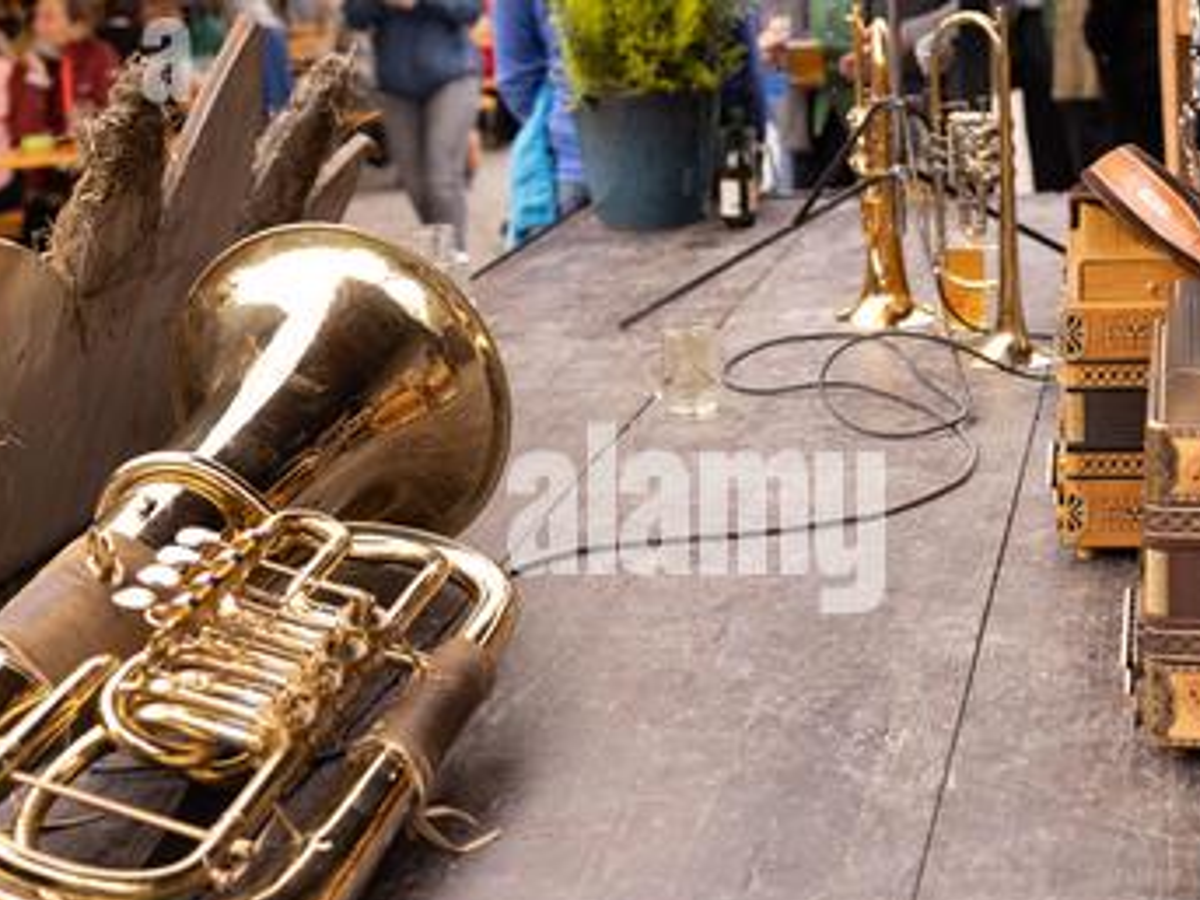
From this vantage point, how far off is the wooden accordion at (1131, 320) in m? A rough figure will do. Use a full sentence.
Measured from the camera, the wooden accordion at (1131, 320) is 3.0 meters away.
distance from camera to the black cable in m? A rough figure will do. Use a full sentence.
Measured from the camera, the black cable is 3.5 meters away.
Find the real distance, not the image one, between the black cable at (837, 414) and the wooden accordion at (1131, 320). Use m. A rough figure will do. Use a full sentence.
The black cable at (837, 414) and the wooden accordion at (1131, 320) are 0.6 meters apart.
depth from camera for the brown leather strap at (71, 614)
Use m. A rough figure will do. Use a full sentence.
The range from the camera to the brown leather strap at (71, 614) is 2.6 meters.
